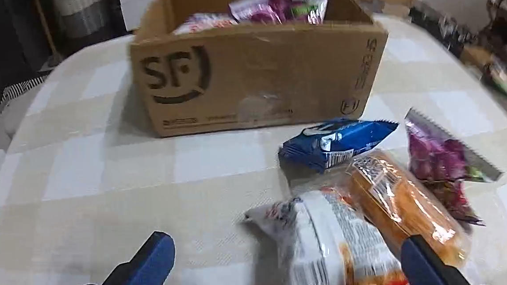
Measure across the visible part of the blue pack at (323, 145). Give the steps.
Actual size ≈ 9.7 cm
Edge pixels: (287, 162), (383, 119)
Apparent size = sqrt((383 - 287)^2 + (162 - 119)^2) = 105 px
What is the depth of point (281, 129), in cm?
27.8
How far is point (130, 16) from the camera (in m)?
1.258
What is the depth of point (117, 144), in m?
0.253
